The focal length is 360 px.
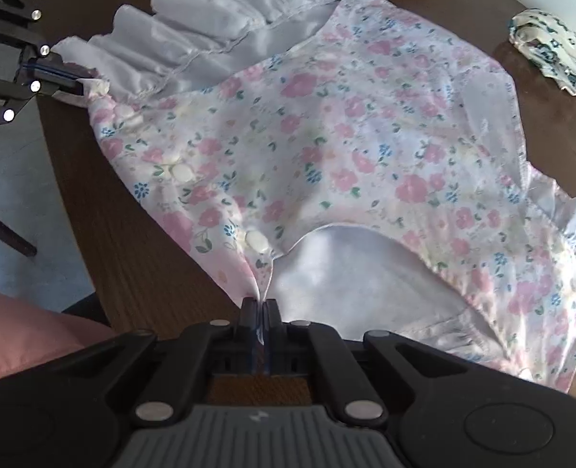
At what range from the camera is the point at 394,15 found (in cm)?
31.9

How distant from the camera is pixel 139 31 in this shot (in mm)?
266

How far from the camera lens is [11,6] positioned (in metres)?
0.147

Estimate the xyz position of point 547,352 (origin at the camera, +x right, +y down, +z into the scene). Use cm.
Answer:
(19.1, 8.8, 20.1)

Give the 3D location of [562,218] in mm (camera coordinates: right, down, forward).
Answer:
(237, -10, 240)

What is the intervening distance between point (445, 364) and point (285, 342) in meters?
0.045

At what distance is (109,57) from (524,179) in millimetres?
378

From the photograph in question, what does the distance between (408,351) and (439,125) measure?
0.807 ft

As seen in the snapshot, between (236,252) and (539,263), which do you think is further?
(539,263)

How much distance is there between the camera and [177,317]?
0.637ft

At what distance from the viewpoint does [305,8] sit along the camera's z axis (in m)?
0.322

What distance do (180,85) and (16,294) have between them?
101.7cm

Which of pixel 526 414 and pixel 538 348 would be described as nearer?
pixel 526 414

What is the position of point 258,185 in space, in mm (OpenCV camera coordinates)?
(-20, -32, 234)

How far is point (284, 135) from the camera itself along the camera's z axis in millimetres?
245

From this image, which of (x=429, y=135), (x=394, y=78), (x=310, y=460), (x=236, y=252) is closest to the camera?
(x=310, y=460)

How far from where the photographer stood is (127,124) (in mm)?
222

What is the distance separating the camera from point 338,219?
0.723 ft

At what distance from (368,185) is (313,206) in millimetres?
45

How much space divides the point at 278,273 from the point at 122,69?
21.3 cm

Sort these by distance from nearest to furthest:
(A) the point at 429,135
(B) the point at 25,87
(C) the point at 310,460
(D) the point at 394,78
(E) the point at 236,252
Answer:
(C) the point at 310,460 < (E) the point at 236,252 < (B) the point at 25,87 < (A) the point at 429,135 < (D) the point at 394,78

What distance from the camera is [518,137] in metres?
0.269

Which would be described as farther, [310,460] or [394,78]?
[394,78]
